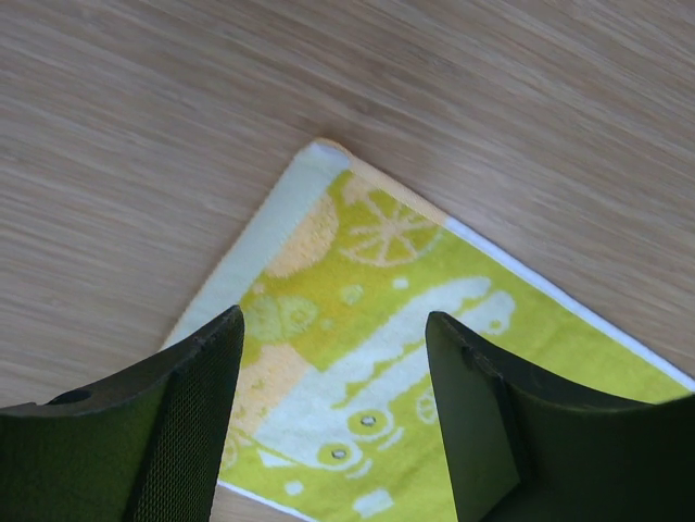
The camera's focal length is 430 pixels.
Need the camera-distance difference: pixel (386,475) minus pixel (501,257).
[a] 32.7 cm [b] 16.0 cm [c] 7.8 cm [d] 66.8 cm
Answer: c
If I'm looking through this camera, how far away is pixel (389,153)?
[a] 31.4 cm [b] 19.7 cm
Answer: b
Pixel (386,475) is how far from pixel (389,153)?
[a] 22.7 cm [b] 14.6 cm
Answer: a
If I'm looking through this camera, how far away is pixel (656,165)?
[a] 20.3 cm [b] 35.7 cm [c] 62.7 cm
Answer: a
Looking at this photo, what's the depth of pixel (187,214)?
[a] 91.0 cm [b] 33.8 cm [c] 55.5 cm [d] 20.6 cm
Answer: d
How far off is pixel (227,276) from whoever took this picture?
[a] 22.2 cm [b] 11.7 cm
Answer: a
